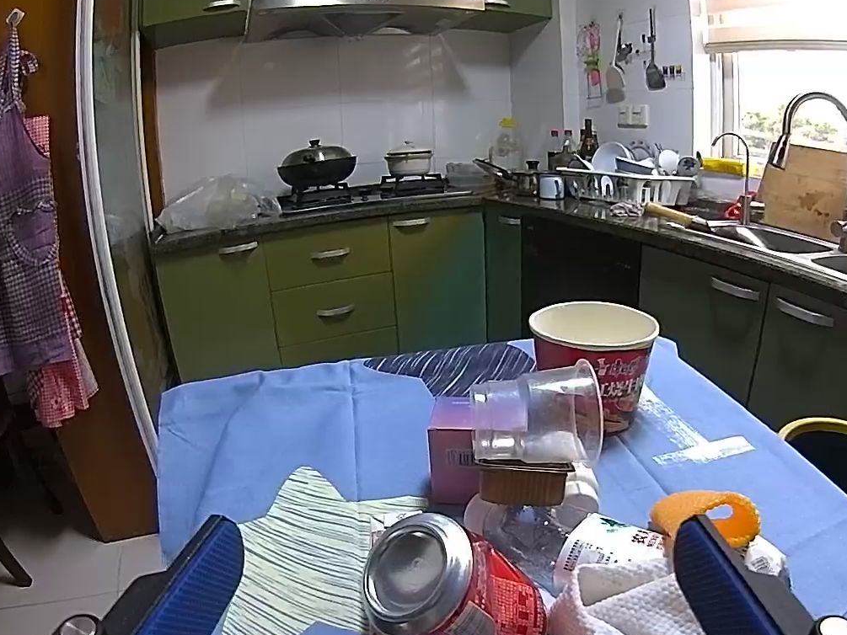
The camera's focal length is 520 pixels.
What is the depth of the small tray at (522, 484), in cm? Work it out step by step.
True size ≈ 5.7 cm
Edge pixels: (480, 481), (565, 484)
Size in the image = √((565 - 480)² + (484 - 481)²) = 85 px
Depth = focal length × true size / size in the image = 520 × 5.7 / 85 = 34.9 cm
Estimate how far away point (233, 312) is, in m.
1.71
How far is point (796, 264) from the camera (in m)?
0.88
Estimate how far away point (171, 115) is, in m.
1.75
